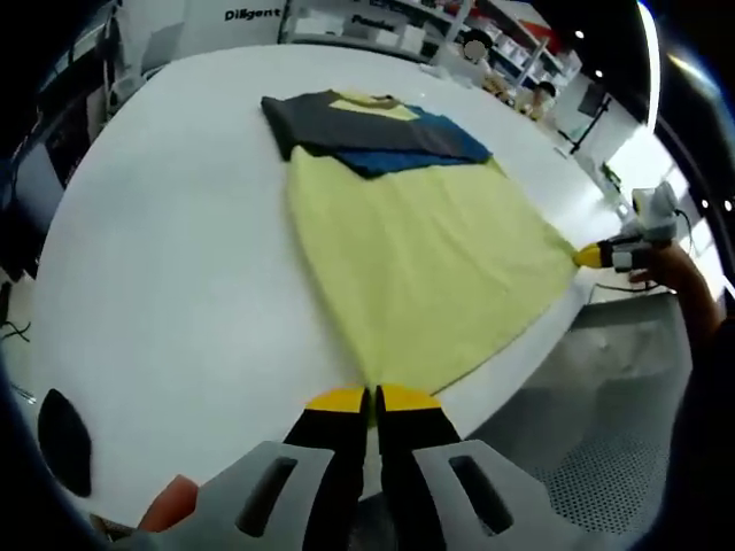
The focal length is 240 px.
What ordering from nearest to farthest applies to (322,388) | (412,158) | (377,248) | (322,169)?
(322,388) < (377,248) < (322,169) < (412,158)

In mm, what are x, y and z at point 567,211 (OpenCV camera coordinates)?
(453, -146, 418)

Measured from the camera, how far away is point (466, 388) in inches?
6.17

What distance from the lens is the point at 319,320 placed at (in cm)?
15.0

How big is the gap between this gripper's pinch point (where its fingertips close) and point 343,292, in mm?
57

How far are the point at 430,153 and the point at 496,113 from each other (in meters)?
0.775

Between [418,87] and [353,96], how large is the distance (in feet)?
1.102

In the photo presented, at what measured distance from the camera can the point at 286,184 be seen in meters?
0.199

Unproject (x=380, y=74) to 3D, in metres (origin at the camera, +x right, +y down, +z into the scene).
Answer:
(0.022, -0.567, 0.518)

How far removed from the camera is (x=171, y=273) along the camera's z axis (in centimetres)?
13.1

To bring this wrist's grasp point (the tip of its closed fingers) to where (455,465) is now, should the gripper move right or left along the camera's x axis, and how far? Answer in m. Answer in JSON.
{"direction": "right", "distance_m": 0.027}

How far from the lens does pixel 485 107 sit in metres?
0.704

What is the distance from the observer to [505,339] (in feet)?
0.615

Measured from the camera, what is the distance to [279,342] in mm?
136

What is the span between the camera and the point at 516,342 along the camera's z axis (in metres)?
0.190

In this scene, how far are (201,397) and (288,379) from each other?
0.058 m

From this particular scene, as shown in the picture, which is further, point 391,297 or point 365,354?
point 391,297

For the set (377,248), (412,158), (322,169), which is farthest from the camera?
(412,158)

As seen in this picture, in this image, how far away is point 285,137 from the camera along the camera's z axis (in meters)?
0.218

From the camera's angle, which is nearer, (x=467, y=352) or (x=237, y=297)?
(x=237, y=297)

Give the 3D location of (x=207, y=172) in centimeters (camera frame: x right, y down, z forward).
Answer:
(-16.1, -9.9, 18.2)

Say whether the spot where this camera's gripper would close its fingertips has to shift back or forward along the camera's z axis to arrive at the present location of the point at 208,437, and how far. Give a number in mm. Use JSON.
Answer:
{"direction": "back", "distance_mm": 32}

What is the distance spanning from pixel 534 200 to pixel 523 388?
341mm

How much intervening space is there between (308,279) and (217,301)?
0.064m

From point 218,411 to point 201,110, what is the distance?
0.389m

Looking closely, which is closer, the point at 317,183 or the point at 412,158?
the point at 317,183

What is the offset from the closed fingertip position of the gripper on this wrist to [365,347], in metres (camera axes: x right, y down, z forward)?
(-0.002, -0.005, 0.023)
